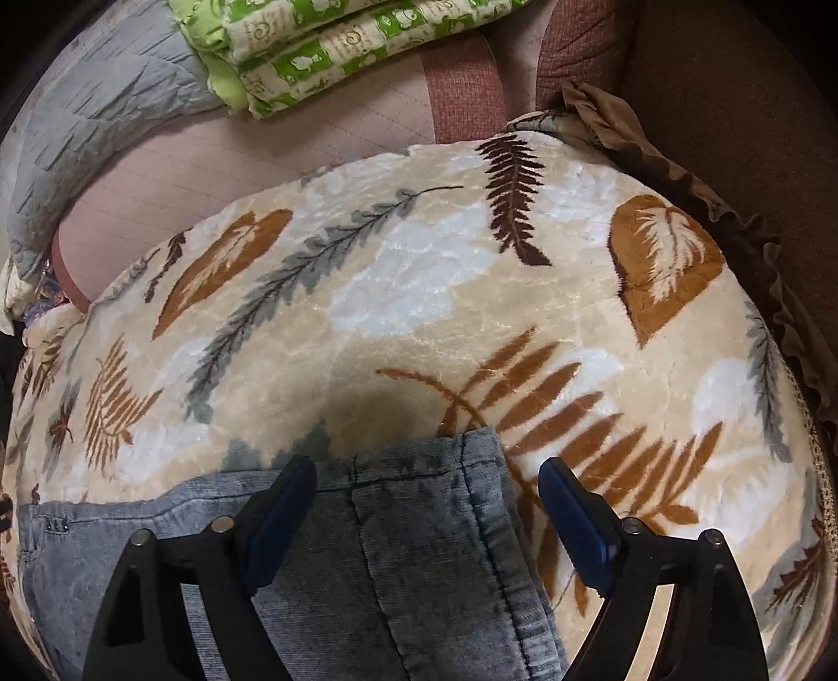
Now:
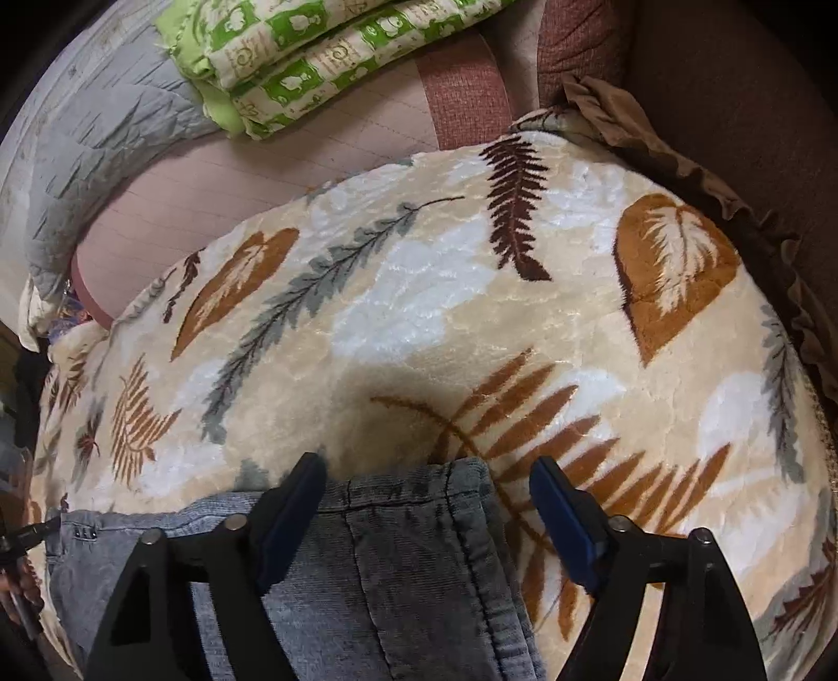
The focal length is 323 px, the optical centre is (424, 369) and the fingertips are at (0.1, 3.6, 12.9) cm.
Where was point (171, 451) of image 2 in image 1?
[151, 433]
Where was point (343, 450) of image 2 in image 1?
[346, 424]
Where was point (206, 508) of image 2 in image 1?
[191, 491]
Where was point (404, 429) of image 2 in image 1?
[412, 402]
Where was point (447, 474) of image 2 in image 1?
[461, 444]
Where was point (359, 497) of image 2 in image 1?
[367, 472]
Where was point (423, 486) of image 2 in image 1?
[436, 458]
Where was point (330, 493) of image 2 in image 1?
[332, 470]
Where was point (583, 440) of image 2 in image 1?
[589, 415]
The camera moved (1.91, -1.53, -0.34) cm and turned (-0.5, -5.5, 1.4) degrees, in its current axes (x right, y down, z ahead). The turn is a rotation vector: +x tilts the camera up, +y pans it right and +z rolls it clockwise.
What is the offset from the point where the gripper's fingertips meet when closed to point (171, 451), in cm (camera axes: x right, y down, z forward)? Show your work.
In image 1: (151, 433)
Lens distortion: too large to triangulate
Depth ≈ 19.8 cm
Right of the camera ≈ -20.8 cm
Down from the camera ≈ 6.8 cm
From the fingertips = (right, down, depth) - fingertips = (-20.8, 6.8, 19.8) - (0.1, 3.6, 12.9) = (-20.9, 3.2, 6.9) cm
Is that point where the fingertips would close? no
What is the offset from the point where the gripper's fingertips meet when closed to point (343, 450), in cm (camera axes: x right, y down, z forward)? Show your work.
In image 1: (346, 424)
Lens distortion: small
Without the rotation = (346, 424) rotated by (0.5, 5.5, -1.4) degrees = (380, 422)
Shift in x = 380 - 343 = 37 px
Pixels from centre = 380 - 424 = -44 px
Depth = (focal length · move right - pixels from centre · move ahead) / shift = (323 · 1.91 - (-44) · (-0.34)) / 37 = (616.93 - 14.96) / 37 = 601.97 / 37 = 16.3 cm
Right of the camera ≈ -4.3 cm
Down from the camera ≈ 4.3 cm
From the fingertips = (right, down, depth) - fingertips = (-4.3, 4.3, 16.3) - (0.1, 3.6, 12.9) = (-4.4, 0.7, 3.4) cm
Is that point where the fingertips would close? no
